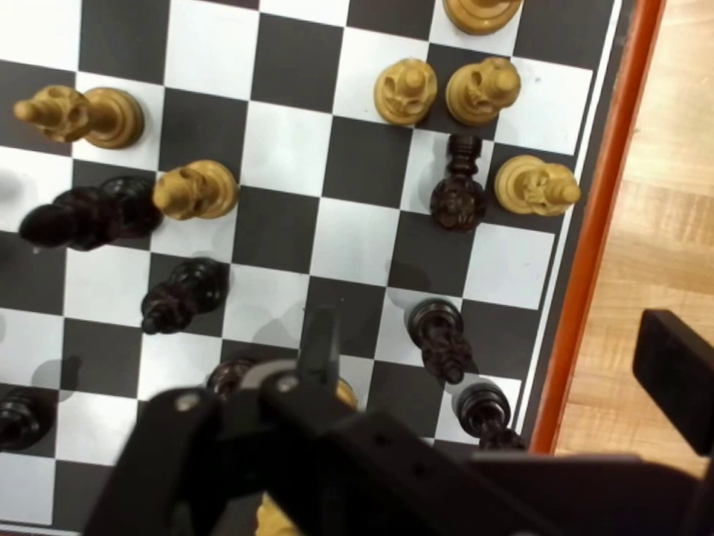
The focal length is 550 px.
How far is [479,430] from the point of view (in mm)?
275

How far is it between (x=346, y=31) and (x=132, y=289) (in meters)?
0.162

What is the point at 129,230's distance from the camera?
25.8 centimetres

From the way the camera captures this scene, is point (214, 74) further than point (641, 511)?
Yes

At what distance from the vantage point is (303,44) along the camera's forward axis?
0.830ft

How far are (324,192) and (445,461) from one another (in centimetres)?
19.5

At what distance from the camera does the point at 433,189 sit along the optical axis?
26.5cm

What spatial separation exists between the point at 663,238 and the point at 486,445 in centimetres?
15.1

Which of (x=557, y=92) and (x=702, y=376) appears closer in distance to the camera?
(x=702, y=376)

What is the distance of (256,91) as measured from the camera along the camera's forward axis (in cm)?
25.8

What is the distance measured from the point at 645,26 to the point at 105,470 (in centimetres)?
35.4

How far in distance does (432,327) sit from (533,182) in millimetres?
85

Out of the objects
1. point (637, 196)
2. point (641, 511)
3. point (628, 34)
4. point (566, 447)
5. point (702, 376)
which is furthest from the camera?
point (566, 447)

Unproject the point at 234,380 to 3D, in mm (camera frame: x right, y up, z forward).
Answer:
(-60, -56, 274)

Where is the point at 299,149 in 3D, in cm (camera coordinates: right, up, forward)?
(-2.7, 5.7, 26.3)

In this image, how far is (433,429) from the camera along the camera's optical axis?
0.290m

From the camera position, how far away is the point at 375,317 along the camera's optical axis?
279mm

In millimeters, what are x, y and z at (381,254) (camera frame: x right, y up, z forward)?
(13, 7, 272)

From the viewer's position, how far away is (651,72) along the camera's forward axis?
0.269 m

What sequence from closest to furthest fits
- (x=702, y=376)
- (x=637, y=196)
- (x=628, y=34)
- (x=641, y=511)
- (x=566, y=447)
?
(x=641, y=511) → (x=702, y=376) → (x=628, y=34) → (x=637, y=196) → (x=566, y=447)

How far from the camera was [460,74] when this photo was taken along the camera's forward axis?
0.243 m

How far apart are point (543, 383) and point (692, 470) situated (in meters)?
0.122

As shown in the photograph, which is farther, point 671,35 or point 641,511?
point 671,35
